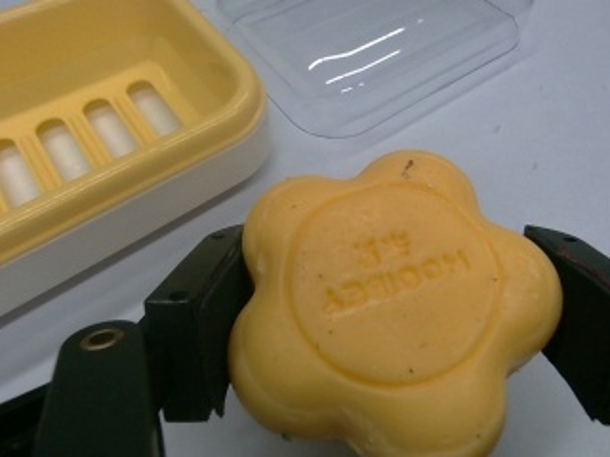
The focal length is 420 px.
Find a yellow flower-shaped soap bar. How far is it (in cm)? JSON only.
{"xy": [401, 309], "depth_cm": 6.0}
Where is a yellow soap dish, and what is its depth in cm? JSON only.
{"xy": [103, 98], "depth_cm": 16.0}
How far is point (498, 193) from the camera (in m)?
0.155
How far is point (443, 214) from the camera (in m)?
0.067
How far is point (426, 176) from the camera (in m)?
0.073
